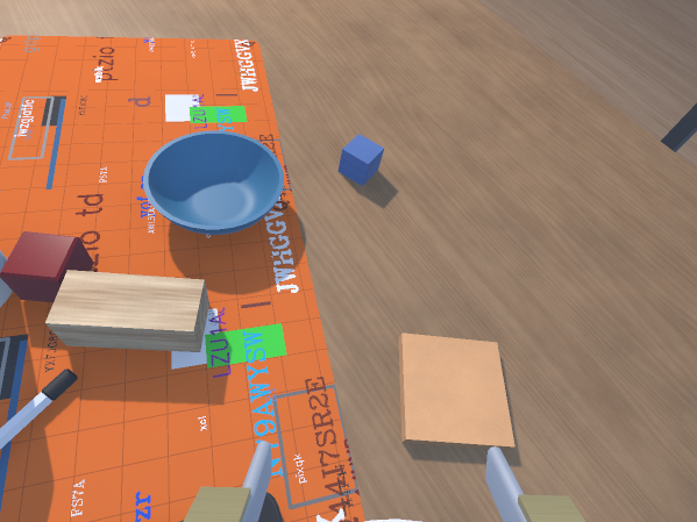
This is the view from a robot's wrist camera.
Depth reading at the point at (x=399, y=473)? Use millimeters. approx. 231 mm
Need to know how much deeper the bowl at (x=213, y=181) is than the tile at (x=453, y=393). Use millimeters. approx. 64 mm
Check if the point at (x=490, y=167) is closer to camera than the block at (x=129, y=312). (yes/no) no
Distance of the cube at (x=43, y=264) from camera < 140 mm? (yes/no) no
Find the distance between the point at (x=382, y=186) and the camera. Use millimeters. approx. 345 mm
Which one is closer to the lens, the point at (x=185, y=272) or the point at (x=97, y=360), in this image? the point at (x=97, y=360)
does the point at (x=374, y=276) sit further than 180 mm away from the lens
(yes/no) yes
